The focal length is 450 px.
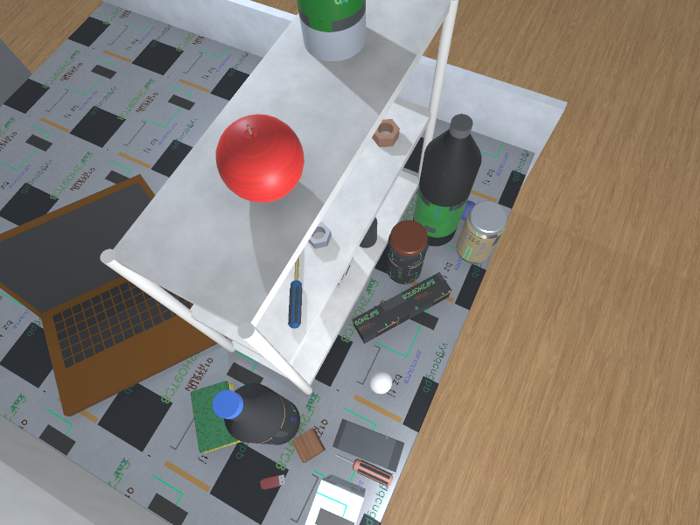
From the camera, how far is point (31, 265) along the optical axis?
30.65 inches

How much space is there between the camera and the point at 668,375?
1443mm

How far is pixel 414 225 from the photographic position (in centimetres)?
74.7

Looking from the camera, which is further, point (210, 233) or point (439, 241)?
point (439, 241)

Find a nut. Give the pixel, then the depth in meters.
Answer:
(388, 138), 0.703 meters

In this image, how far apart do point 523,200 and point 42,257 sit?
1.540 metres

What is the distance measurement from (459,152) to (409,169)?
1.051 feet

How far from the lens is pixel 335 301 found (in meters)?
0.837

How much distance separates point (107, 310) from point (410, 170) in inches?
26.33

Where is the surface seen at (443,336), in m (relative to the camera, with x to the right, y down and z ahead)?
(0.170, 0.135, 0.818)

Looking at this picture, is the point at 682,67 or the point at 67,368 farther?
the point at 682,67

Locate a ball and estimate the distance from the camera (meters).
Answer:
(381, 381), 0.753 meters

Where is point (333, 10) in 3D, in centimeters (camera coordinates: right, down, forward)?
(-1.7, -26.3, 46.6)

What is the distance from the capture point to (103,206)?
2.508 ft

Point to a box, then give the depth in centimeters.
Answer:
[402, 307], 80.1 centimeters

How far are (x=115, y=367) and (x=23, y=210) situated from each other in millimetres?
442

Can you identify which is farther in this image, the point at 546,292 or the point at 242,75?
the point at 546,292

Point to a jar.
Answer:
[481, 231]

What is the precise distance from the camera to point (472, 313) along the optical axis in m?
1.553

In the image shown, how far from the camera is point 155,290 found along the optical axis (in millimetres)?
523

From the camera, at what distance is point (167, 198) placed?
18.27 inches
